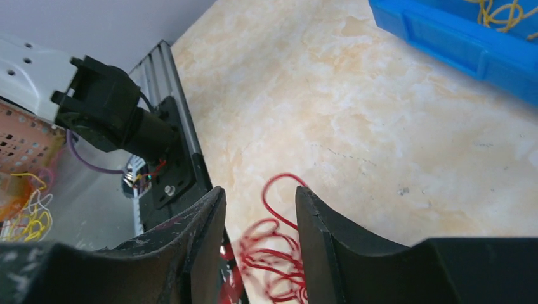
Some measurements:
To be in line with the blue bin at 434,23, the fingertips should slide 12.4 centimeters right.
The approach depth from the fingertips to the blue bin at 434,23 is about 11.9 centimeters.
